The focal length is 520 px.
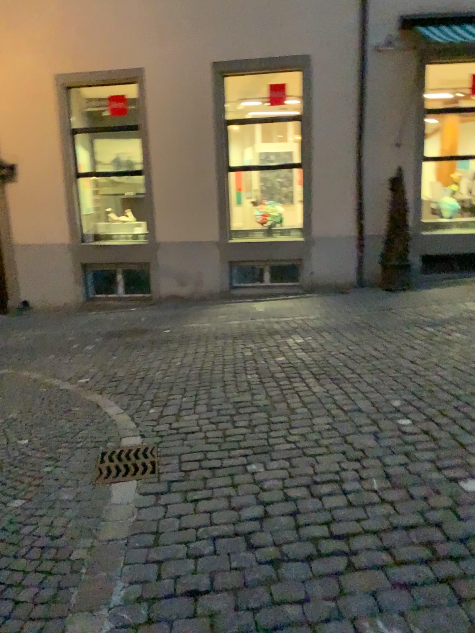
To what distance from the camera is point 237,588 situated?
209 cm

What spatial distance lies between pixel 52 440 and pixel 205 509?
156cm

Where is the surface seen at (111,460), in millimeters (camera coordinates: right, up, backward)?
(-805, -969, -3371)

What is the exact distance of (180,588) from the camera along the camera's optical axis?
2.12 metres

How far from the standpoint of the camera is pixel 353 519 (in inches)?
98.4

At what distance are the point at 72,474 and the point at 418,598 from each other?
81.7 inches

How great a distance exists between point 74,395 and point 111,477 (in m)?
1.82

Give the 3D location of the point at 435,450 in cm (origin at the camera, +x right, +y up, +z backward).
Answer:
(120, -85, -317)

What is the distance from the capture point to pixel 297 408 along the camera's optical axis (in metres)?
4.17

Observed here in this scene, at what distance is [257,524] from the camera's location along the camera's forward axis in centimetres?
253

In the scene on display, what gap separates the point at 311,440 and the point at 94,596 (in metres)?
1.79

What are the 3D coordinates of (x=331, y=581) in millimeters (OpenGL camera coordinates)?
(379, -1082, -2086)

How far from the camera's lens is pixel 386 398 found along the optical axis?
13.7 feet

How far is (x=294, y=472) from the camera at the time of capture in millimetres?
3051

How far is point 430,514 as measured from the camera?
8.18ft

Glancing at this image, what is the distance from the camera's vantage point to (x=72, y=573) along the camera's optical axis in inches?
88.3

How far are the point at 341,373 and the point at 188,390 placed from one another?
1.44 metres
